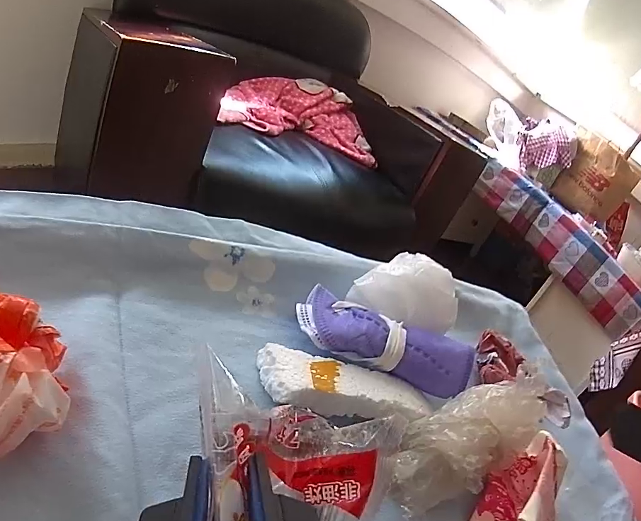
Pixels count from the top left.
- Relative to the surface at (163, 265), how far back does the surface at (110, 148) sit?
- 0.372 m
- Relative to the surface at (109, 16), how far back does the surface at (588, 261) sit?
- 0.530 m
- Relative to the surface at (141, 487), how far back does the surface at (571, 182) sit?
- 1.498 m
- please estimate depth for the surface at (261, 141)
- 0.871 m
